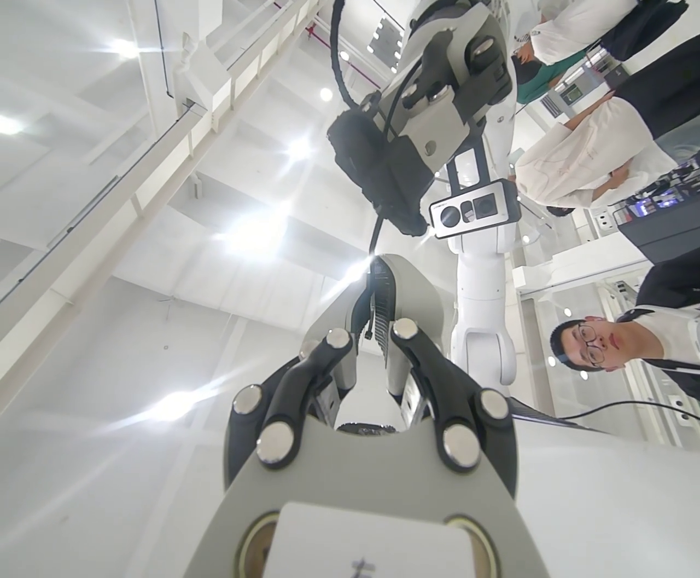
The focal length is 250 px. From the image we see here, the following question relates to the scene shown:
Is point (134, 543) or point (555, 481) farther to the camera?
point (134, 543)

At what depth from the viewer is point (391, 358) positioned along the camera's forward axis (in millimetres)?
88

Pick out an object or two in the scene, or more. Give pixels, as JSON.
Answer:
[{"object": "thin black zip tie", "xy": [372, 312]}]

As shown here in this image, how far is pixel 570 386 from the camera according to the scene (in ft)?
16.641

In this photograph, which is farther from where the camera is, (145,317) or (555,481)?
(145,317)

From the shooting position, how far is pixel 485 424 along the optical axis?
6.2cm

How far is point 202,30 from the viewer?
342.7cm

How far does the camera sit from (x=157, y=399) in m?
3.597

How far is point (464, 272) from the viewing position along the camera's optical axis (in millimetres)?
467

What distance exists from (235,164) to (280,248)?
1.951 m

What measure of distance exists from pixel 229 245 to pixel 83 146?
219.5cm

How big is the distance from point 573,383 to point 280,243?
6.877 metres

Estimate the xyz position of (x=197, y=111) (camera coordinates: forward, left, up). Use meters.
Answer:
(3.979, 2.842, 2.597)

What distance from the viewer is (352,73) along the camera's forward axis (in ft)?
20.788

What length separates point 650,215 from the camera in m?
3.699

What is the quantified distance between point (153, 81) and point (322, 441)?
18.353 feet

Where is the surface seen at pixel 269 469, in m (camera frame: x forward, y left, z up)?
(0.055, 0.023, -0.045)

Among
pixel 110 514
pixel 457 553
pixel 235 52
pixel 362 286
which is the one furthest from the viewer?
pixel 235 52
